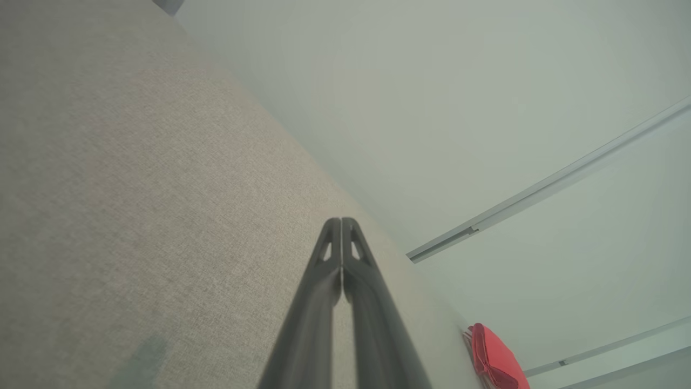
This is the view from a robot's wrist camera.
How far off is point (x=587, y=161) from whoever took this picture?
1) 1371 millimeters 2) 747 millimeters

2

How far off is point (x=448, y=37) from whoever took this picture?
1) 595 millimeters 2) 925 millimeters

1

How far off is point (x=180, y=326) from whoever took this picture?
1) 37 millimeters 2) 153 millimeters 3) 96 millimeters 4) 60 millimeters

2

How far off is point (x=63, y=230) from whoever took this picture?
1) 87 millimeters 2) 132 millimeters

2

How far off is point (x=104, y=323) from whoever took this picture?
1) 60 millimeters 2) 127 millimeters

2

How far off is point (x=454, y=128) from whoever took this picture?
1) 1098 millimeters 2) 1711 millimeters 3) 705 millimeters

3

